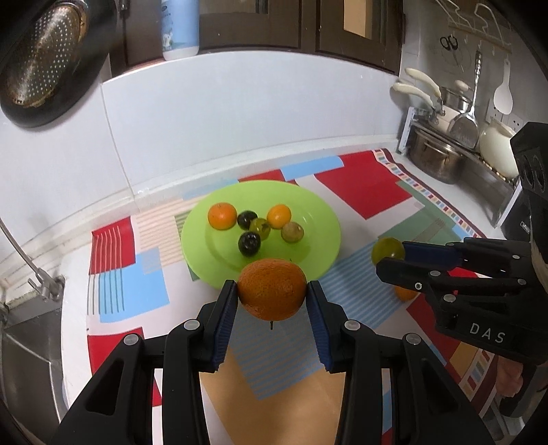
> Which one's further back, the green plate at (212, 254) or the green tomato at (387, 248)?
The green plate
> How far is the orange at (271, 286) from where the picture was taken?
0.103 m
> Does the orange at (271, 286) have a width larger than 0.02 m? Reply YES or NO.
YES
> Estimate the real-world distance between the green tomato at (387, 248) and the orange at (271, 286).
0.097 m
